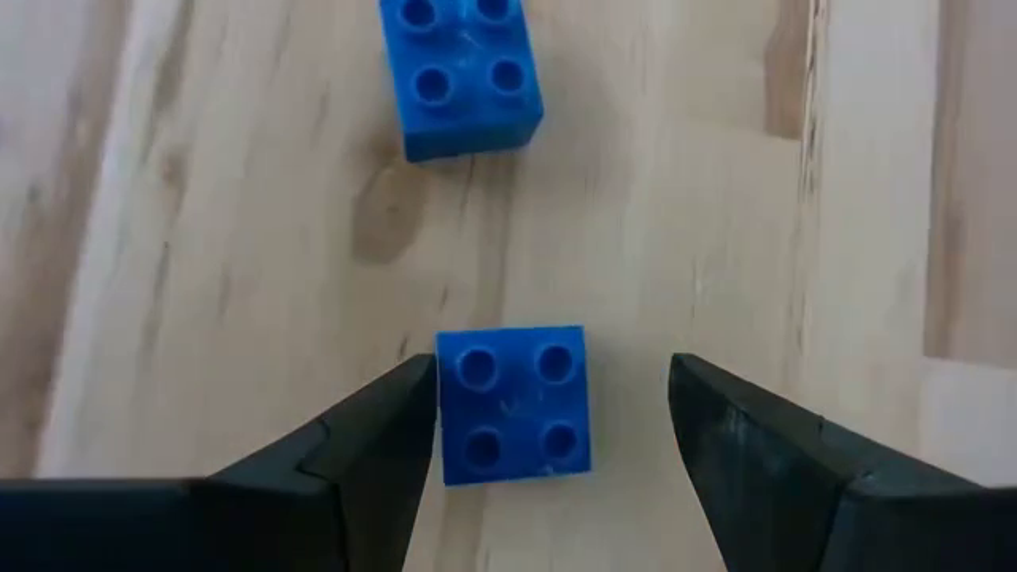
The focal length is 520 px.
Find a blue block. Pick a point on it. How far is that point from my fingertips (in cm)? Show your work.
Where the fingertips would meet: at (560, 380), depth ≈ 11.0 cm
Blue block: at (461, 54), depth ≈ 11.1 cm
Forward = object depth − fingertip depth = 11.1 − 11.0 = 0.1 cm
Right of the fingertips ≈ -2.1 cm
Down from the fingertips ≈ -7.0 cm
Straight-line distance = √(forward² + right² + down²) = √(0.1² + (-2.1)² + (-7.0)²) = 7.3 cm
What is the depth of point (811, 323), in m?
0.145
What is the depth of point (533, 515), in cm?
12.8
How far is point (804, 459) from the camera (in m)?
0.065
